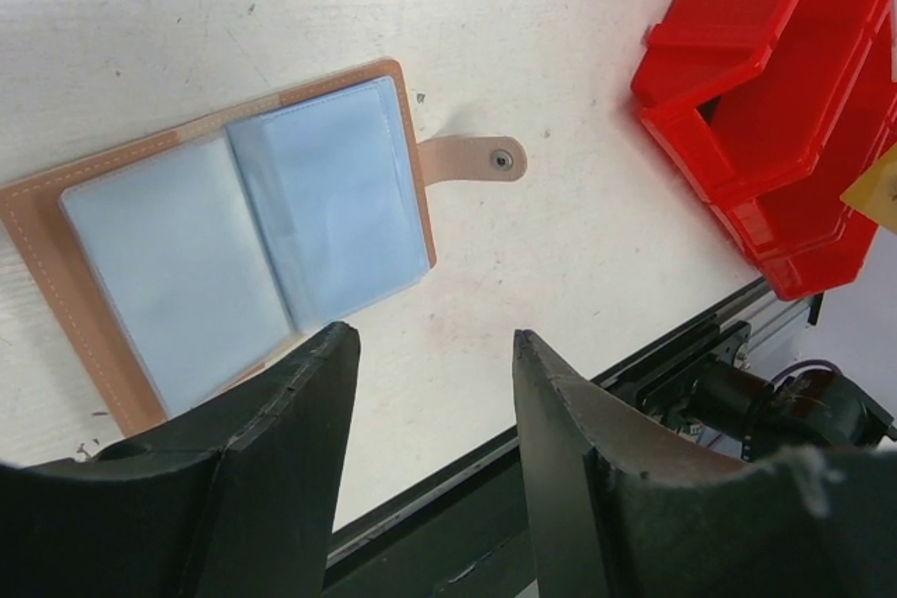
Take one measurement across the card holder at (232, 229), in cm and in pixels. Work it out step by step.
Real size ≈ 15.3 cm
Opposite edges: (57, 318), (411, 135)
Size in the image = √((411 - 57)² + (318 - 135)²) = 399 px
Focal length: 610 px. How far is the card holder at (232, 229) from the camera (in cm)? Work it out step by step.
Depth = focal length · real size / size in the image = 610 · 15.3 / 399 = 23.4 cm
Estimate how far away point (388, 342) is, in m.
0.313
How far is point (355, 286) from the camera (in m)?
0.272
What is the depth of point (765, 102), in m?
0.429
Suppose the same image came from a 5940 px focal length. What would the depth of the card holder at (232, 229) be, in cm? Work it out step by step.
Depth = focal length · real size / size in the image = 5940 · 15.3 / 399 = 227.8 cm
